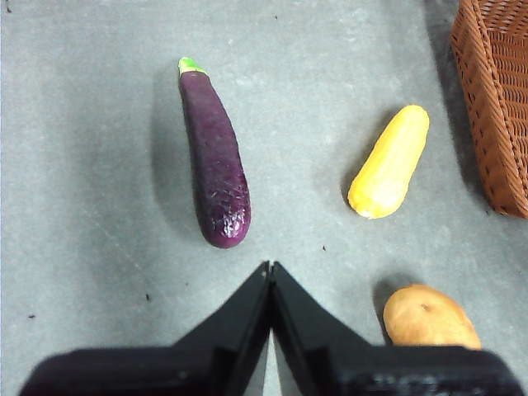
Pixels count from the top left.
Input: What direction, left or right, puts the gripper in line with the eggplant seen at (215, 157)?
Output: Left.
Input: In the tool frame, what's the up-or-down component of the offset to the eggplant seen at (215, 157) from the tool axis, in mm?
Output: 1mm up.
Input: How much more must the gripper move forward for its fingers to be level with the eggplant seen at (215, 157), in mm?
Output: Around 162mm.
